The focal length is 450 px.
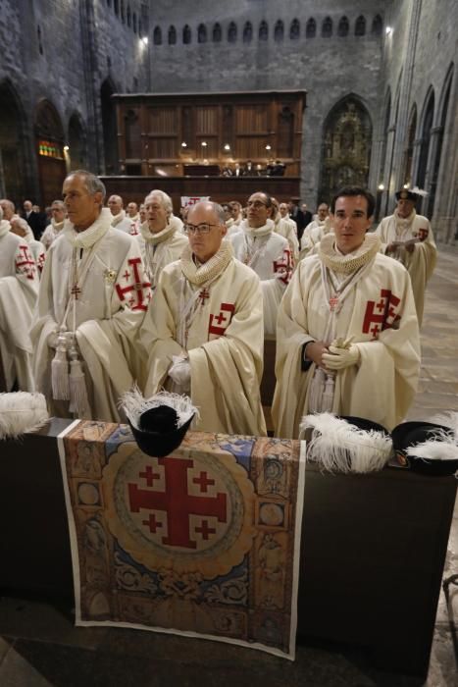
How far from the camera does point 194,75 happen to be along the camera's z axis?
28234 millimetres

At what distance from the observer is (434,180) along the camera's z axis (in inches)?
695

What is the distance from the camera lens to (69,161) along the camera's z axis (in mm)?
21938

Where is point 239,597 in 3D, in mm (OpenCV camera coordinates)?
(47, 1097, 1960)

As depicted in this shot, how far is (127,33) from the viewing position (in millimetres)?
25297

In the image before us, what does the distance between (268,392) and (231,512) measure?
2.07 m

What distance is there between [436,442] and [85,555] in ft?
5.20

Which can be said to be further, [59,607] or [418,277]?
[418,277]

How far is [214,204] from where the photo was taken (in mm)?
2688

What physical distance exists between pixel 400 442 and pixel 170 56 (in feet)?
106

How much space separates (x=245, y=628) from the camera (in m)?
1.99

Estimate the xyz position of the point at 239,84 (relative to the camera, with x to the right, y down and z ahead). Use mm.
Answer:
(669, -16035, 28094)

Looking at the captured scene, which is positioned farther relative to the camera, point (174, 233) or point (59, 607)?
point (174, 233)

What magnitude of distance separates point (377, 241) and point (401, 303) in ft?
1.29

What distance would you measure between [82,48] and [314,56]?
13532mm

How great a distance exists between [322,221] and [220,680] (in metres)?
10.8

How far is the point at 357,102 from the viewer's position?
27.6 metres

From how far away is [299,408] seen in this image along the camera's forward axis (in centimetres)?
293

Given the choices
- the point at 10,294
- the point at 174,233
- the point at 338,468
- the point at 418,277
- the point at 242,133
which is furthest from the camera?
the point at 242,133

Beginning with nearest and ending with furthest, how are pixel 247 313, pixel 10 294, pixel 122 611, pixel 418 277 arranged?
pixel 122 611
pixel 247 313
pixel 10 294
pixel 418 277

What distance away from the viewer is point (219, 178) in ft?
48.2

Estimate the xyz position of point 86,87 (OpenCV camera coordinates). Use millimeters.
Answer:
(-6900, -12396, 21969)
